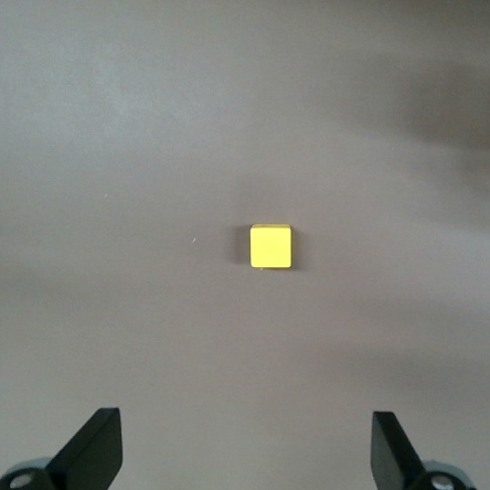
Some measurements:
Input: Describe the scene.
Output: A single yellow block sits near the middle of a plain greyish surface, with soft shadows on either side of it. Two dark gripper fingers reach in from the bottom left and bottom right corners. The rest of the surface is nearly empty, apart from a few tiny pale specks.
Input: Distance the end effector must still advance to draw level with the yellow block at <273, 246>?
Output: 36.7 cm
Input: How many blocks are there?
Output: One block
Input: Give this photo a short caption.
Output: A yellow block on a plain grey surface
